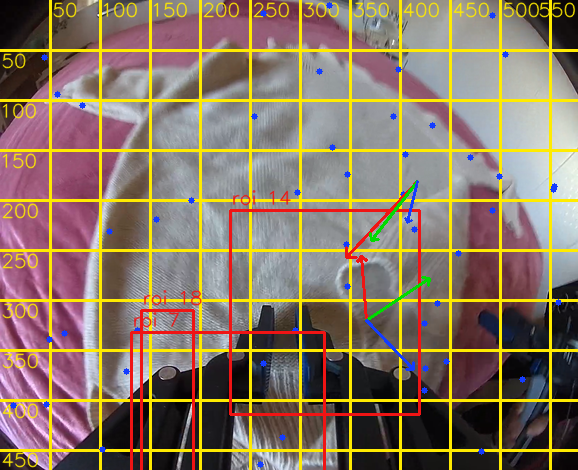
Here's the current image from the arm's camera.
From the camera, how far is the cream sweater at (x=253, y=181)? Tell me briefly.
Roughly 150 millimetres from the viewpoint.
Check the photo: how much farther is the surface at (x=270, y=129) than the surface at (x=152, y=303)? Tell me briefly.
51 millimetres.
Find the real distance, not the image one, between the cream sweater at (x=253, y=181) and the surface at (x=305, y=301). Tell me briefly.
Straight line: 88 millimetres.
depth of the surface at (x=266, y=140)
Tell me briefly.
Approximately 163 millimetres.
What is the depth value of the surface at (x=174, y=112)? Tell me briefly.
I'd say 165 millimetres.
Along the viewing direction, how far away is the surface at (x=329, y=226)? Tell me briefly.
Roughly 151 millimetres from the viewpoint.
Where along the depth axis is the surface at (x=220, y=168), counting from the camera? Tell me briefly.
It's 150 millimetres away.
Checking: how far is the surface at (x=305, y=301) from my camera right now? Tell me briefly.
I'd estimate 132 millimetres.
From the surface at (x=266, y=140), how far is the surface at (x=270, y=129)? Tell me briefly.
My estimate is 14 millimetres.
